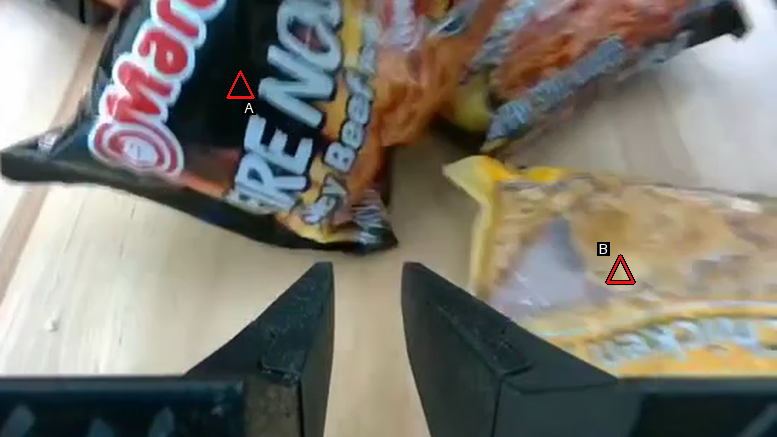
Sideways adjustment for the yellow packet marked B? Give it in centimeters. 6.5 centimetres to the right.
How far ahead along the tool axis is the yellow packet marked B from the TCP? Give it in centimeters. Close to 0.8 centimetres.
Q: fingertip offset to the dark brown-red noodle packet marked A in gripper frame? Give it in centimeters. 3.1 centimetres to the left, 4.4 centimetres up and 1.6 centimetres forward in the hand's frame.
